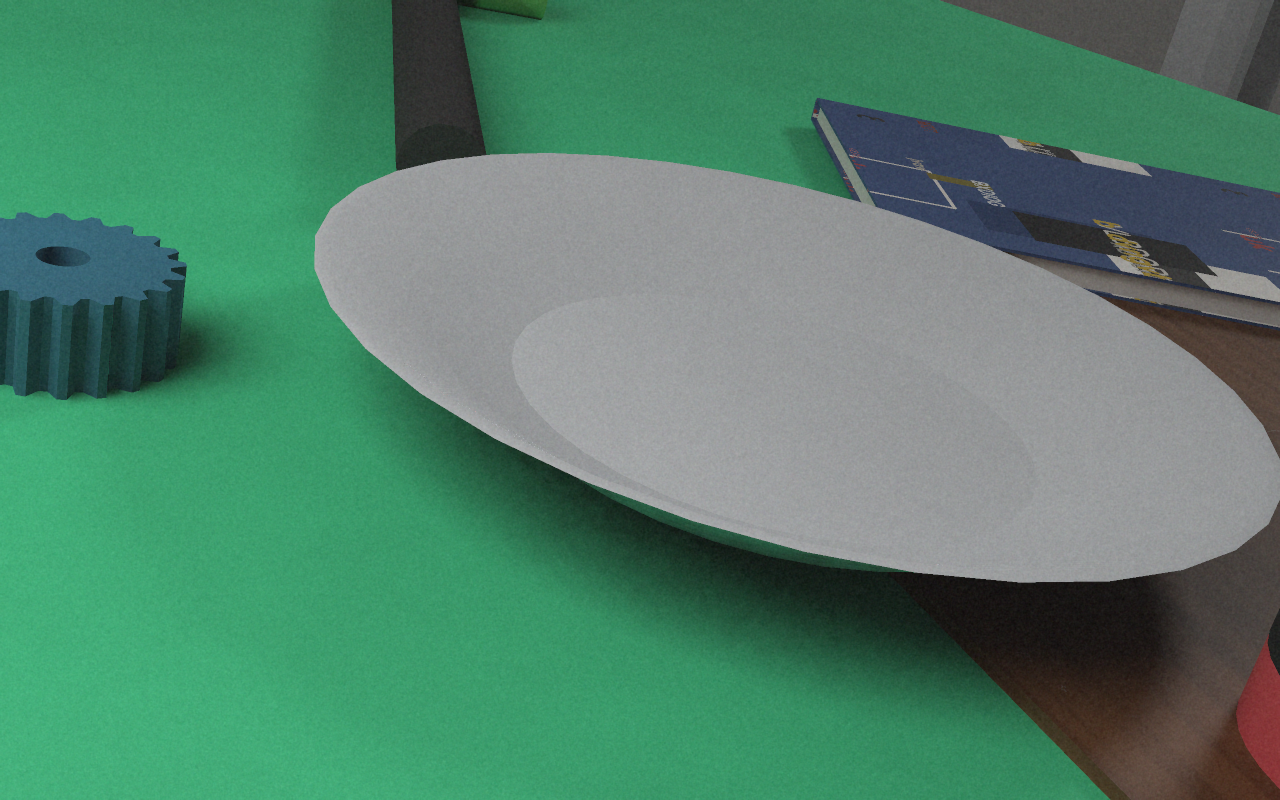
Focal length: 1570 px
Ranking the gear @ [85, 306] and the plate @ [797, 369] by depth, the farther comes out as the plate.
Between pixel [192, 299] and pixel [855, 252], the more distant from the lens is pixel [855, 252].
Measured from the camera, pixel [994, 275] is 40.6 centimetres away.
